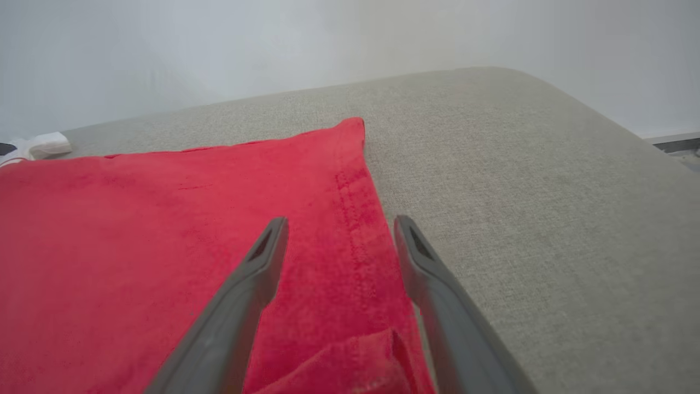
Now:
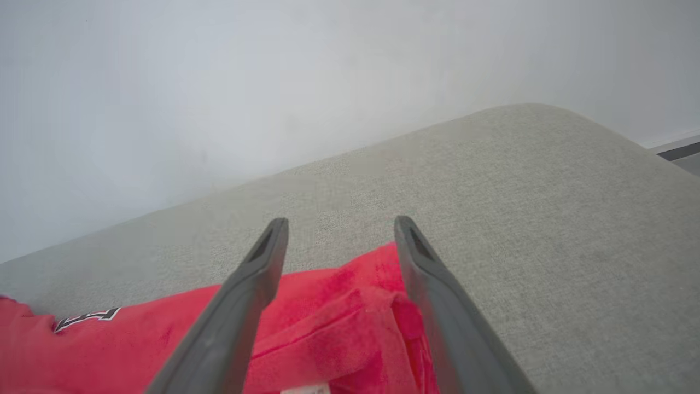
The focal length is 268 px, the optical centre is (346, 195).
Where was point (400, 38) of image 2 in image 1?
out of view
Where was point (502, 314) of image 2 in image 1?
[465, 218]
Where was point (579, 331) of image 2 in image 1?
[540, 235]
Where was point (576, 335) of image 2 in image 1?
[537, 239]
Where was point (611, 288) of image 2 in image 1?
[572, 204]
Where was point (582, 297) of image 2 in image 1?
[544, 209]
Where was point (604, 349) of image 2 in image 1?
[564, 252]
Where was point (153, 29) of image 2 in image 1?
out of view
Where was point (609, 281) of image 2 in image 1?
[570, 198]
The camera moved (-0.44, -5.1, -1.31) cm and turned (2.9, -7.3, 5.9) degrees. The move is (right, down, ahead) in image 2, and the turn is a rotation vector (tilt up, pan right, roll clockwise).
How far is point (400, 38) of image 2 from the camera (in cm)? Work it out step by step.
In image 1: out of view, so can't triangulate
Estimated depth ≈ 39.9 cm
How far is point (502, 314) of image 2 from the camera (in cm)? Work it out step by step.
In image 1: (465, 218)
Lens distortion: small
With the camera's turn undone = (465, 218) rotated by (-2.9, 7.3, -5.9) degrees = (512, 219)
Disparity in y = 219 − 314 = -95 px
Pixels from centre = 219 − 195 = 24 px
Depth = (focal length × move down − pixels from centre × move ahead) ÷ disparity = (268 × (-5.1) − 24 × (-1.31)) ÷ (-95) = (-1366.8 − (-31.44)) ÷ (-95) = -1335.36 ÷ (-95) = 14.1 cm
